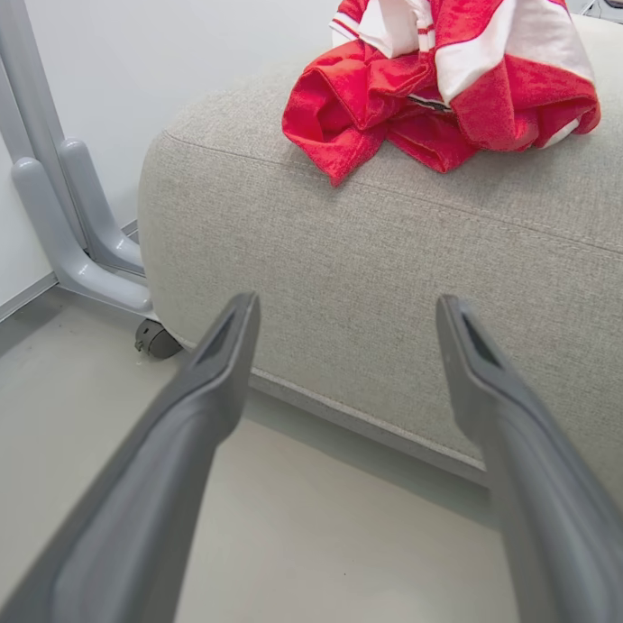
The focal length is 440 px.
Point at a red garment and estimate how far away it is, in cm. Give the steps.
Location: (453, 76)
Edge pixels: (294, 88), (584, 51)
Size in pixels = sqrt((584 - 294)^2 + (88 - 51)^2) = 292 px
Actual size: about 17.5 cm
Depth = focal length * actual size / size in pixels = 440 * 17.5 / 292 = 26.4 cm
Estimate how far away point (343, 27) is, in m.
0.335
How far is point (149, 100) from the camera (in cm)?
65.3
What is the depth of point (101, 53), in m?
0.558
